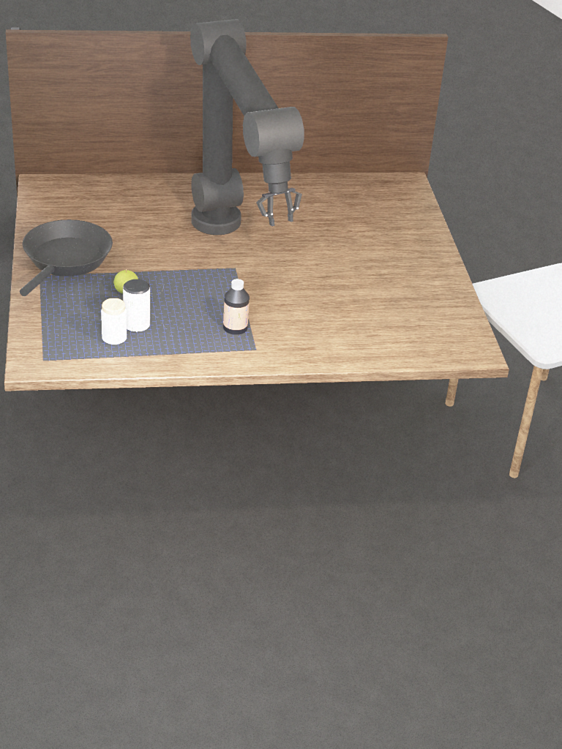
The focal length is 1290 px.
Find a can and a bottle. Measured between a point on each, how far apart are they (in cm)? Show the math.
Can: at (137, 304), depth ≈ 319.6 cm
Bottle: at (236, 309), depth ≈ 322.2 cm
Gap across the image ≈ 24.5 cm
Depth gap = 322.2 − 319.6 = 2.6 cm
Straight-line distance = √(gap across the image² + depth gap²) = √(24.5² + 2.6²) = 24.6 cm
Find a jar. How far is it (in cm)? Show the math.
Location: (113, 321)
Edges: (113, 298), (113, 344)
Size in pixels = 344 − 298 = 46 px
Real size ≈ 11.3 cm
Distance = focal length × real size ÷ size in pixels = 1290 × 11.3 ÷ 46 = 316.9 cm
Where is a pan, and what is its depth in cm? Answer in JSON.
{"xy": [65, 249], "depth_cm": 352.5}
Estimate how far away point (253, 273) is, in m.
3.501
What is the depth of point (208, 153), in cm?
353.5
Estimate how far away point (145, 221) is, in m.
3.678
